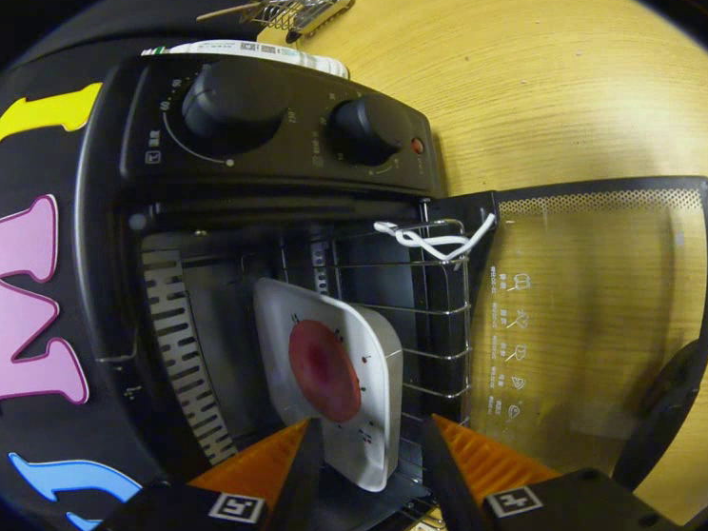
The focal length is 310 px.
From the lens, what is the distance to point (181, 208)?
0.285ft

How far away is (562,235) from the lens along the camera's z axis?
0.153m

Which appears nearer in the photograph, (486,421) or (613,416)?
(613,416)

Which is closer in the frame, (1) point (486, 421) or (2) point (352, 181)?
(2) point (352, 181)

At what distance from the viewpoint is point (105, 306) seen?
0.070 metres

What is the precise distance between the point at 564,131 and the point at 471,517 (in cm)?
21.5

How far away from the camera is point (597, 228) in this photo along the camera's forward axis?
0.137 metres

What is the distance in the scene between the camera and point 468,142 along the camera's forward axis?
0.187 meters

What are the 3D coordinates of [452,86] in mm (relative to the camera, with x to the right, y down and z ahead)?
(68, -153, 184)

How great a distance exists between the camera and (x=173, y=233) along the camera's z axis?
0.091 meters

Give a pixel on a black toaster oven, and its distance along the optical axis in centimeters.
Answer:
(268,177), 10.5 centimeters

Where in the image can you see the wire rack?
(422,322)

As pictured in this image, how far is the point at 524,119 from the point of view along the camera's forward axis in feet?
0.510

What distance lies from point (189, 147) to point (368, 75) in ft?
0.749

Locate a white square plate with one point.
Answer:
(346, 368)

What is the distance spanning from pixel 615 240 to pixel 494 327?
4.14 inches

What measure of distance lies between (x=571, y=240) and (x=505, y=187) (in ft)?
0.184

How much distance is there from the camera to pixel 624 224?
0.124 m

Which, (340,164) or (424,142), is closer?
(340,164)

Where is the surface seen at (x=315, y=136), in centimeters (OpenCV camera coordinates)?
(-1.6, -6.1, 11.8)
